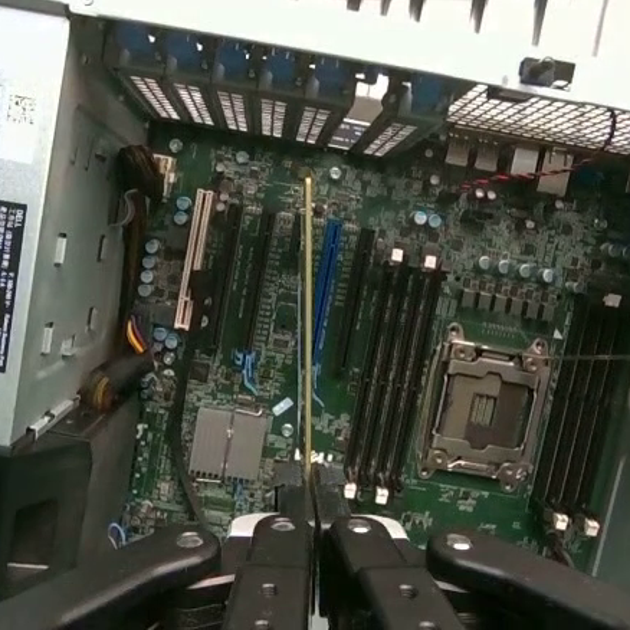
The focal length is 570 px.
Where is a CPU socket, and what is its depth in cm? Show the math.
Pixel: (488, 391)
Opposite edges: (472, 473), (494, 349)
Apparent size = sqrt((494 - 472)**2 + (473 - 349)**2) = 126 px
Real size ~ 8.2 cm
Distance from the camera = focal length * real size / apparent size = 570 * 8.2 / 126 = 37.1 cm
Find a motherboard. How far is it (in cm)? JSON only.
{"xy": [481, 298], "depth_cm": 35.5}
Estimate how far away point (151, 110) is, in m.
0.322
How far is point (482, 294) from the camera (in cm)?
35.5
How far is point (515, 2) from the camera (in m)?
0.367
